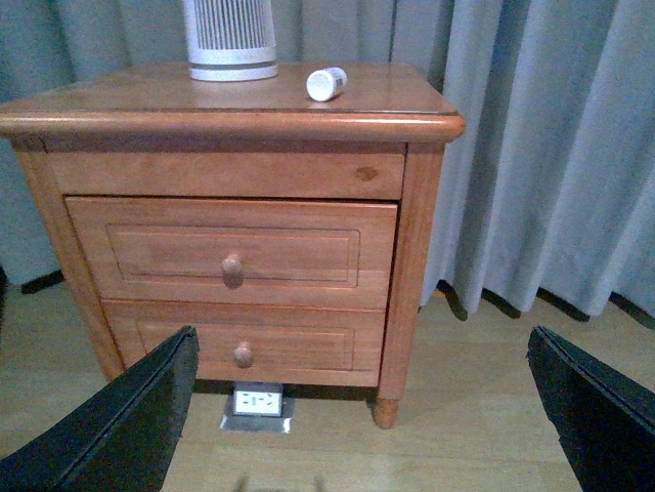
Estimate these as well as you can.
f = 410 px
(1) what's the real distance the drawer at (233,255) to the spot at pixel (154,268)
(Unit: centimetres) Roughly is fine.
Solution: 11 centimetres
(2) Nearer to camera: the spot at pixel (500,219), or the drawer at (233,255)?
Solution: the drawer at (233,255)
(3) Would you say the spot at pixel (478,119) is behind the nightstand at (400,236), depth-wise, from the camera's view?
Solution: yep
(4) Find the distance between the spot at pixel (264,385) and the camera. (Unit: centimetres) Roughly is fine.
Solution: 69 centimetres
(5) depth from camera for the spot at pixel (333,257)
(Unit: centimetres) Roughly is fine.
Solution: 49 centimetres
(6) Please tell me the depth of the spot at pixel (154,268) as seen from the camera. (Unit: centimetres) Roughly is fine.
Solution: 51 centimetres
